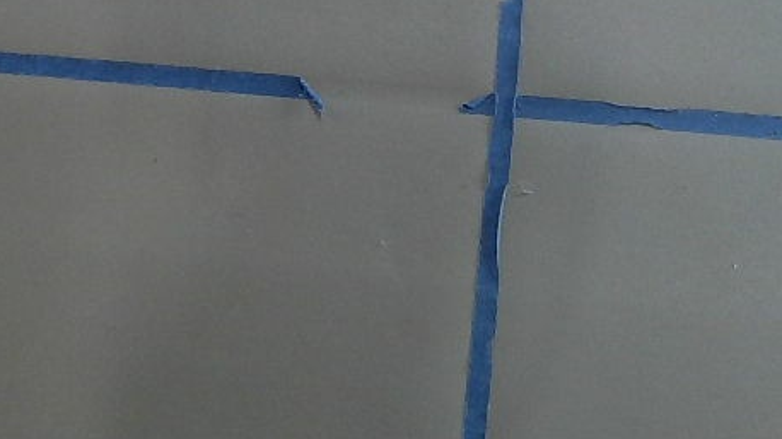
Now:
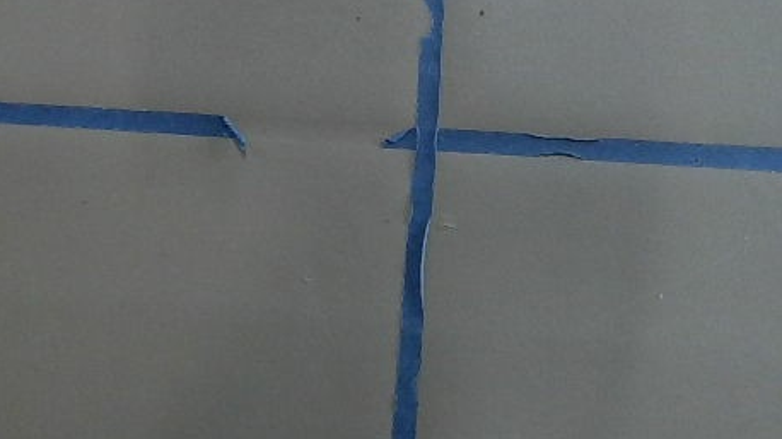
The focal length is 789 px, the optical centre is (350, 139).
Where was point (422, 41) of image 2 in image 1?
[502, 7]
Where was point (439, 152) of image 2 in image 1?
[517, 119]
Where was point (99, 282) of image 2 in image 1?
[172, 241]
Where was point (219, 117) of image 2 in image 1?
[295, 77]
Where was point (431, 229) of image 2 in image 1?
[508, 195]
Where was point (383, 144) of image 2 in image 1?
[461, 109]
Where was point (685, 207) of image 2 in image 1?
[762, 179]
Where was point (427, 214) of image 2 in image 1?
[504, 180]
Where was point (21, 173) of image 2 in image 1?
[91, 130]
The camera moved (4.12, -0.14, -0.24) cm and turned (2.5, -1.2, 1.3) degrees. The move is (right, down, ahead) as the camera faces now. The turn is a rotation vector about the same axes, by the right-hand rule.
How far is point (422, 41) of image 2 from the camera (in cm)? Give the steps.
Match in image 1: (502, 7)
Lens distortion: small
Without the rotation = (502, 7) rotated by (-2.5, 1.2, -1.3) degrees = (516, 38)
Shift in x = 516 - 422 = 94 px
Pixels from centre = 516 - 350 = 166 px
Depth = (focal length × move right - pixels from centre × move ahead) / shift = (789 × 4.12 - 166 × (-0.24)) / 94 = (3250.68 - (-39.84)) / 94 = 3290.52 / 94 = 35.0 cm
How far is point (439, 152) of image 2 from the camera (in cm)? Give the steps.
Match in image 1: (517, 119)
Lens distortion: small
Without the rotation = (517, 119) rotated by (-2.5, 1.2, -1.3) degrees = (534, 149)
Shift in x = 534 - 439 = 95 px
Pixels from centre = 534 - 350 = 184 px
Depth = (focal length × move right - pixels from centre × move ahead) / shift = (789 × 4.12 - 184 × (-0.24)) / 95 = (3250.68 - (-44.16)) / 95 = 3294.84 / 95 = 34.7 cm
